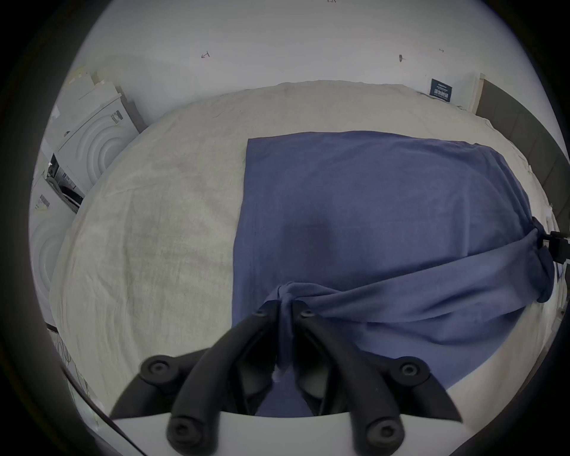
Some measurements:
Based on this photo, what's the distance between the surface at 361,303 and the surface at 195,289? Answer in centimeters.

15.2

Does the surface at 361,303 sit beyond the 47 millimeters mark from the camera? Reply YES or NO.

YES

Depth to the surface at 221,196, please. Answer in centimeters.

19.9

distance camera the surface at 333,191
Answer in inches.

6.9

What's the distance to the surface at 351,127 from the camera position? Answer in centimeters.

25.2

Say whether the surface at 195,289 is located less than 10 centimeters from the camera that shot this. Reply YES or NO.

NO

